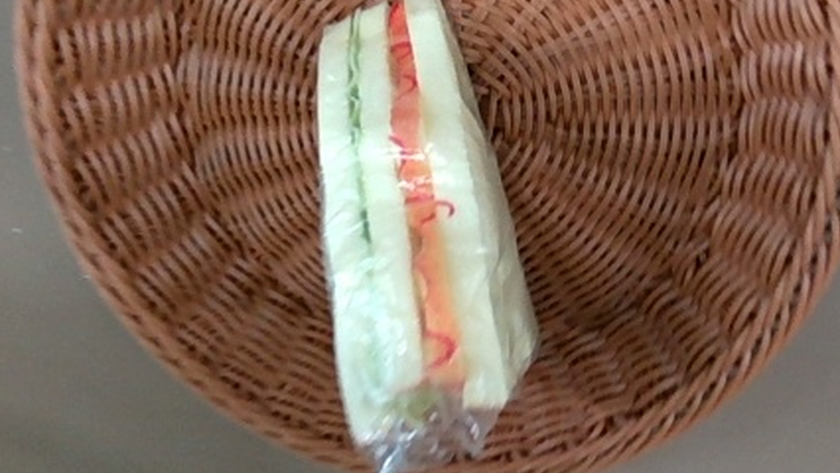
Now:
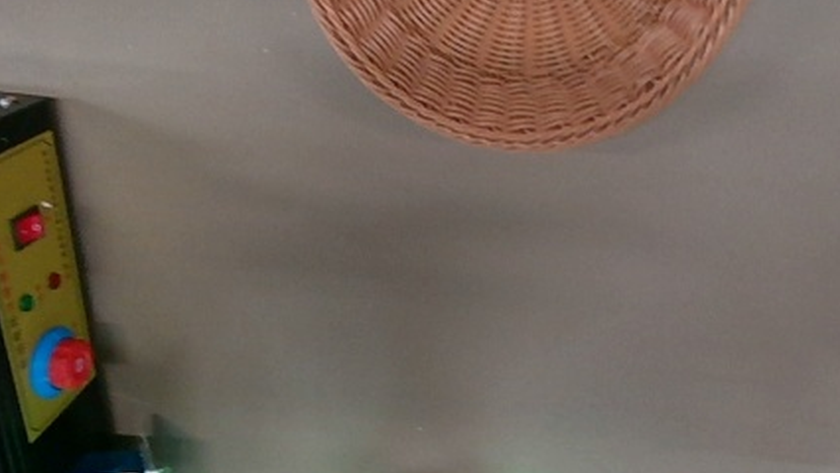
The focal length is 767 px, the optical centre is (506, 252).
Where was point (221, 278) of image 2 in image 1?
out of view
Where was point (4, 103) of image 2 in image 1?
out of view
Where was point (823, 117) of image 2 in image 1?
out of view
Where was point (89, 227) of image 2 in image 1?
out of view
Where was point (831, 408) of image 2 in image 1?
out of view
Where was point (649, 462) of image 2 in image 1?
out of view
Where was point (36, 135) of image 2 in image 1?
out of view
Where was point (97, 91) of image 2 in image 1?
out of view
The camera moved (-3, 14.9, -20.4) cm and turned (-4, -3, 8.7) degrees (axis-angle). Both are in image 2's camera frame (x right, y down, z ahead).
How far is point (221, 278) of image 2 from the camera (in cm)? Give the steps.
In image 1: out of view, so can't triangulate
Estimated depth ~ 65.3 cm
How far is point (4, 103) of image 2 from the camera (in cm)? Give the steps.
In image 1: out of view, so can't triangulate
Estimated depth ~ 55.9 cm
